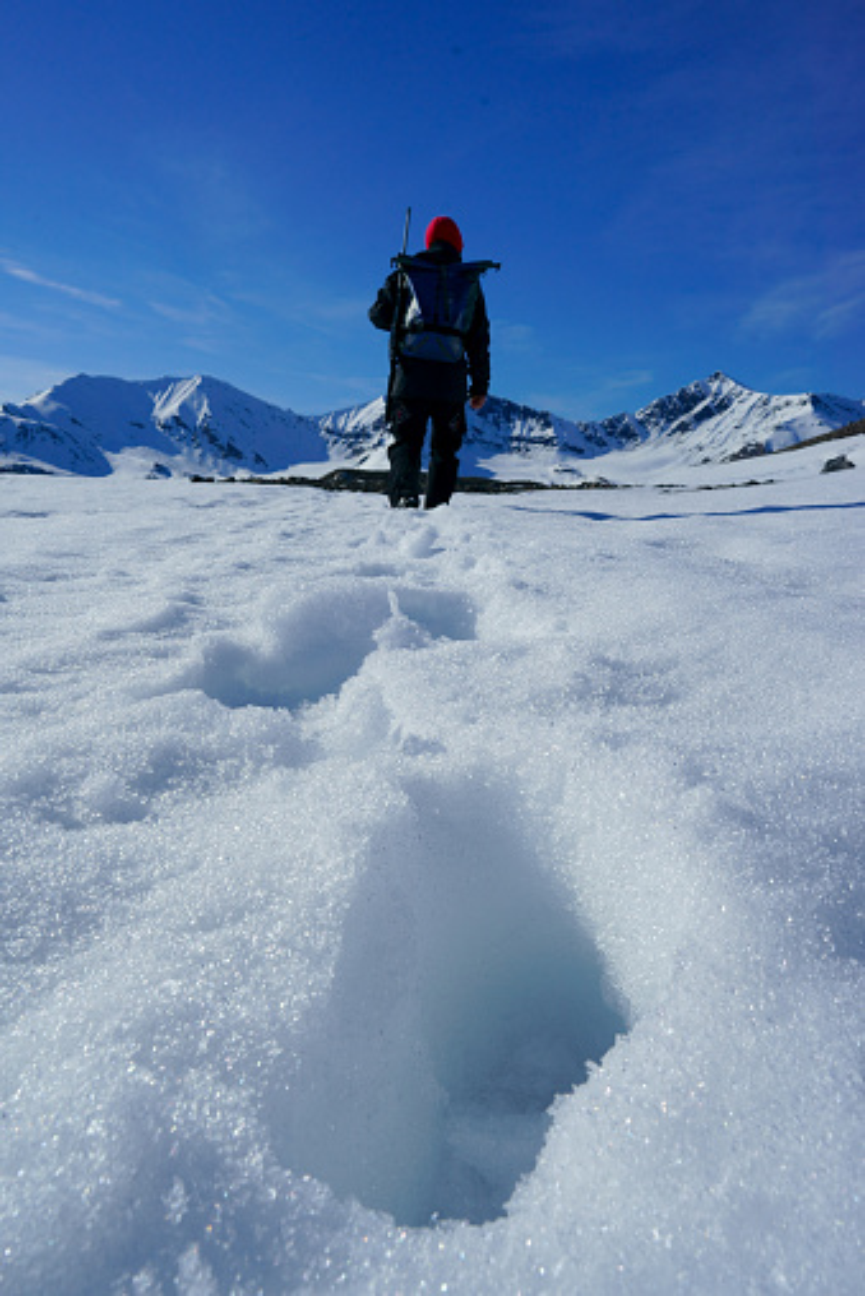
The depth at the backpack is 494 cm.
